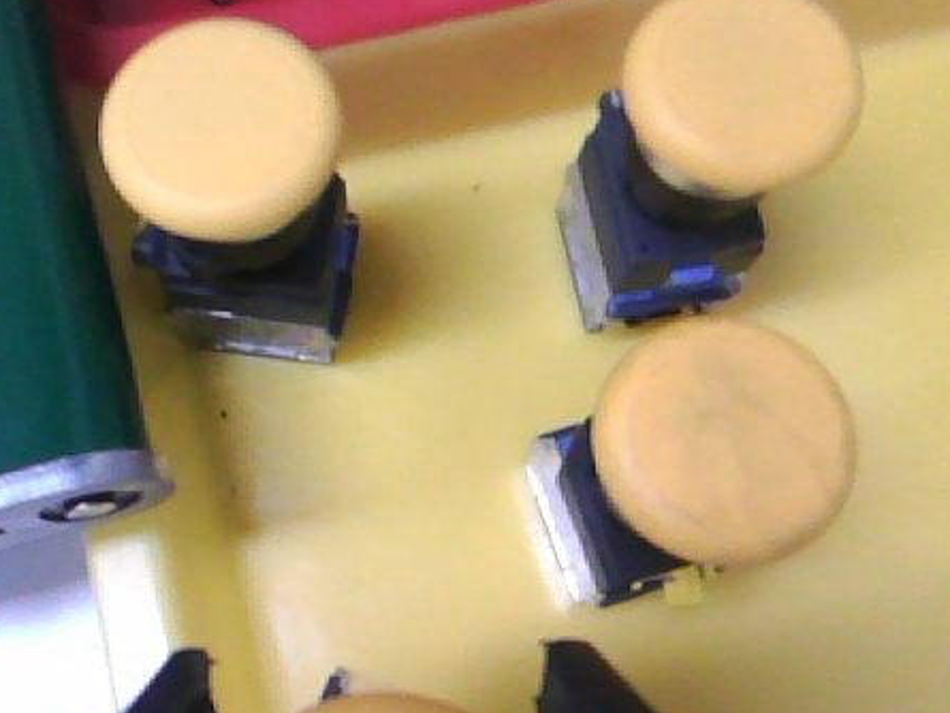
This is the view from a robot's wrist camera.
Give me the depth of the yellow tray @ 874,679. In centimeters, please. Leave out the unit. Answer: 21.9
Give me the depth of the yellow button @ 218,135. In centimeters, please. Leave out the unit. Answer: 16.4
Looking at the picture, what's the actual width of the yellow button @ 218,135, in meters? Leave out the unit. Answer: 0.038
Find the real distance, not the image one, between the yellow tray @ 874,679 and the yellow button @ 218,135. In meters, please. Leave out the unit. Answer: 0.169
